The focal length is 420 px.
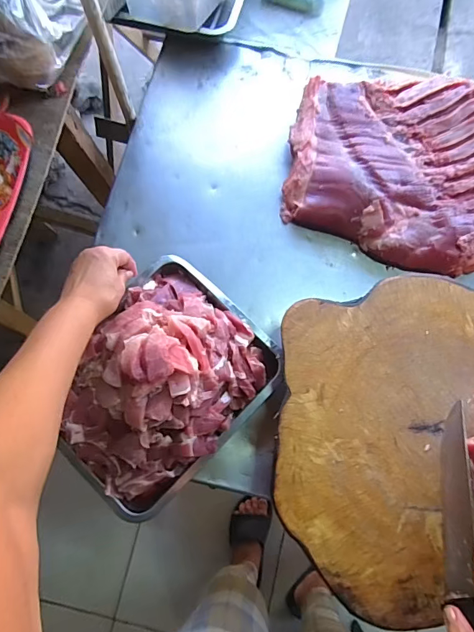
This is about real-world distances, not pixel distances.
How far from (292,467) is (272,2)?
83.3cm

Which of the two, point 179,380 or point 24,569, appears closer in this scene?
point 24,569

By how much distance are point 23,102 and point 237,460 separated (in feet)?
1.894

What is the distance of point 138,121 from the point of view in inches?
29.05

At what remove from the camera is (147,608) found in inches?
44.80

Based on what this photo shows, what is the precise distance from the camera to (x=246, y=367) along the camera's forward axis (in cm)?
59.2

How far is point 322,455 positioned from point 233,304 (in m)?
0.241

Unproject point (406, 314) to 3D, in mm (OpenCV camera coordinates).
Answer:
(227, -2, 563)

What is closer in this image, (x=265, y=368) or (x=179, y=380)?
(x=179, y=380)

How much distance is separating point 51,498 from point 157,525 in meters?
0.287

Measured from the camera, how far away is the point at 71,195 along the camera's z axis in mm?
1506

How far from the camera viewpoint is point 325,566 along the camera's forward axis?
492mm

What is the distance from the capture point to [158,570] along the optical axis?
115.2cm

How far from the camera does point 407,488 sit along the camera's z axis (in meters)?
0.512

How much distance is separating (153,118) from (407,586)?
30.61 inches

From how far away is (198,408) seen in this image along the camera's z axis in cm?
55.1

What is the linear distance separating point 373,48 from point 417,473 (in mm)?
1787

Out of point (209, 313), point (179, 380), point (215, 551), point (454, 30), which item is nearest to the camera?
point (179, 380)

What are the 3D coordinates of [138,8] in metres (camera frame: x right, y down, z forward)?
(-0.170, -0.533, 0.735)

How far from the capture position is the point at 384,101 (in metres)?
0.694

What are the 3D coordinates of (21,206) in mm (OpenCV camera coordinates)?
(-271, -137, 539)

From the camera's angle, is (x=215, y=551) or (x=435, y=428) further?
(x=215, y=551)

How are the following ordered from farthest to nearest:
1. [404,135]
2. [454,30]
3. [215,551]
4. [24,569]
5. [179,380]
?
[454,30]
[215,551]
[404,135]
[179,380]
[24,569]
